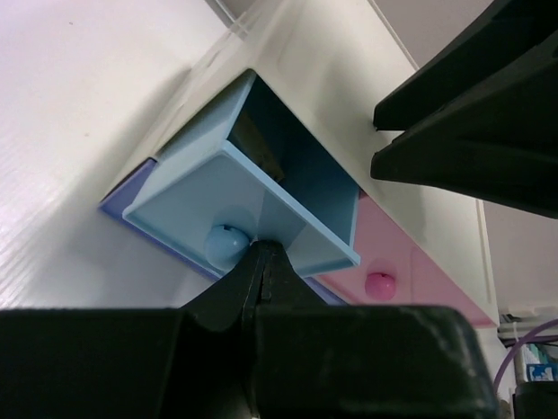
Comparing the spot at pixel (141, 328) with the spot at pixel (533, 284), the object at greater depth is the spot at pixel (533, 284).
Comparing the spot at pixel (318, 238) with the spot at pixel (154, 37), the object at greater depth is the spot at pixel (154, 37).
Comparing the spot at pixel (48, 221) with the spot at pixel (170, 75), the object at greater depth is the spot at pixel (170, 75).
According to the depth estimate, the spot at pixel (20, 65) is 22.2 cm from the camera.
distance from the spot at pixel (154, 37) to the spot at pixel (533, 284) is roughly 73.4 cm
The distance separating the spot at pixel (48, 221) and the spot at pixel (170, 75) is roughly 16.6 cm.
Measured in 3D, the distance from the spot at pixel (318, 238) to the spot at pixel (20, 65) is 22.5 cm.
